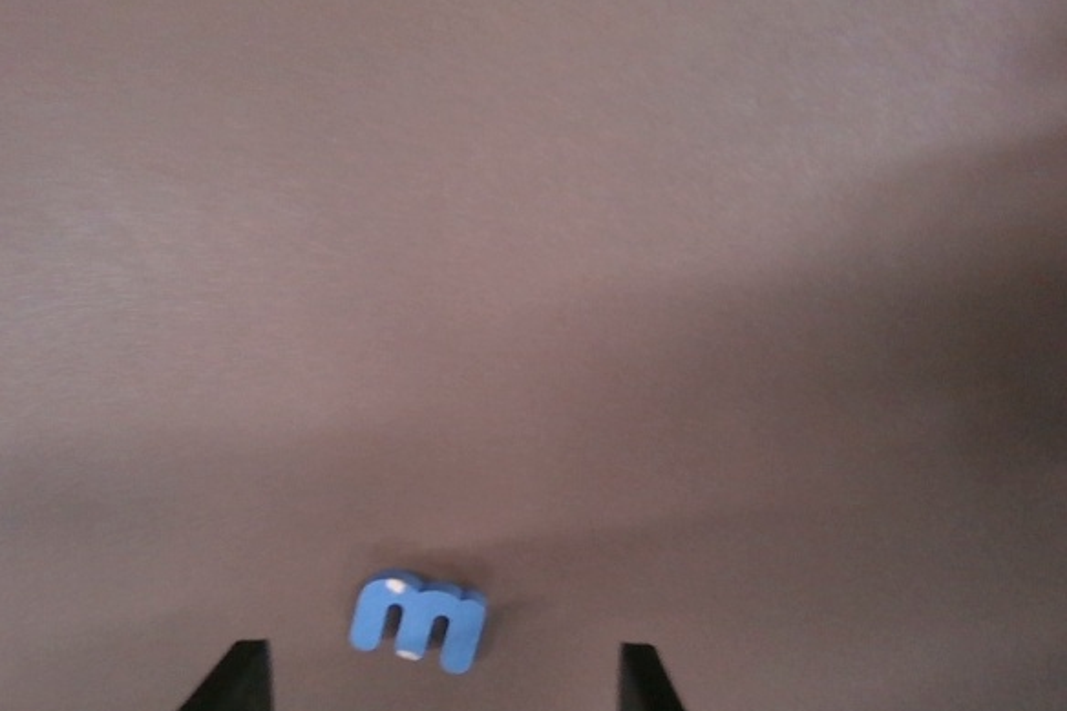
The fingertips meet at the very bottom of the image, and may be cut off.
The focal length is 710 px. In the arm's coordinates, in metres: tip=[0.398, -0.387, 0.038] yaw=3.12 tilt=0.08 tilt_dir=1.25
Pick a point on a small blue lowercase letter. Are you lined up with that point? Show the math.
Small blue lowercase letter: pixel (421, 626)
Spot straight below the gripper: (455, 621)
Offset right in the picture ≈ -0.010 m
Offset up in the picture ≈ -0.001 m
Picture right, in the arm's axes = (cos(yaw), sin(yaw)) = (cos(3.12), sin(3.12)) = (-1.000, 0.022)
Picture up, in the arm's axes = (-sin(yaw), cos(yaw)) = (-0.022, -1.000)
Move = offset right × picture right + offset up × picture up = -0.010 × (-1.000, 0.022) + (-0.001) × (-0.022, -1.000) = (0.010, 0.001) m
Goal = tip + move = (0.398, -0.387) + (0.010, 0.001) = (0.408, -0.386) m
Length of the move = √(0.010² + 0.001²) = 0.010 m
Lined up (within 0.02 m)? 0.010 < 0.02, so yes
